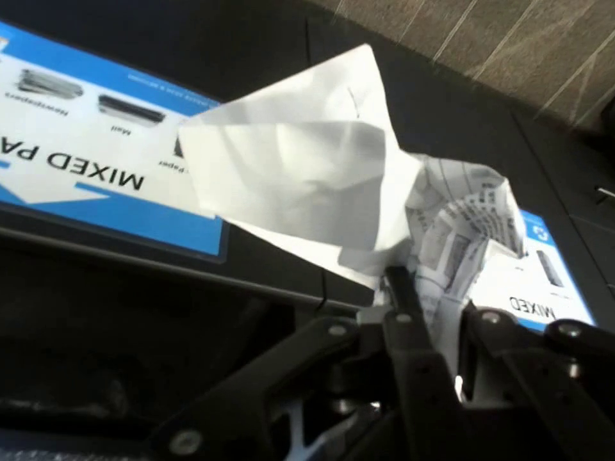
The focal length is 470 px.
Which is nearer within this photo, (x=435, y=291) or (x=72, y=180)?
(x=435, y=291)

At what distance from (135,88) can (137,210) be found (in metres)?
0.170

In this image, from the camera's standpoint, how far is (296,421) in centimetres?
11.9

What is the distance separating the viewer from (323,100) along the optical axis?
148mm

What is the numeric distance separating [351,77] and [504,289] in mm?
452

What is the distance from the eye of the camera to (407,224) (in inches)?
6.12

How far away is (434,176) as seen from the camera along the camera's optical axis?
6.06 inches

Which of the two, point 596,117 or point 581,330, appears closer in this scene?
point 581,330

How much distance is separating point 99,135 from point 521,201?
580 mm

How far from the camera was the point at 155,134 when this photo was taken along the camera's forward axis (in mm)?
460

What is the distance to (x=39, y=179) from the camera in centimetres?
37.2

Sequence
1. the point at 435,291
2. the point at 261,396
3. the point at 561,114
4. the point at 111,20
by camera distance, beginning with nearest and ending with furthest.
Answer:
the point at 261,396, the point at 435,291, the point at 111,20, the point at 561,114

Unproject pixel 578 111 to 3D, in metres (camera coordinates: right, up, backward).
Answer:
(0.613, 0.269, -1.030)

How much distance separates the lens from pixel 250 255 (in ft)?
1.360

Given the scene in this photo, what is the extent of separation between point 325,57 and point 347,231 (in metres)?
0.658

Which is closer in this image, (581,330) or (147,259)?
(581,330)

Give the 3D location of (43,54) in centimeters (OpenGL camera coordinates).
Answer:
(-25.3, 16.9, -46.9)

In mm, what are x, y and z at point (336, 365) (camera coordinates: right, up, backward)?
(7, -34, -117)

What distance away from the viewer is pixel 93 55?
500 mm

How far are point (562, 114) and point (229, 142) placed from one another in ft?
3.587

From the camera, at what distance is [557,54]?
931mm

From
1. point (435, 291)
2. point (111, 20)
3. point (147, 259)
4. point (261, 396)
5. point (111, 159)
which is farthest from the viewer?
point (111, 20)

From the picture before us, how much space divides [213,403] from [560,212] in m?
0.777
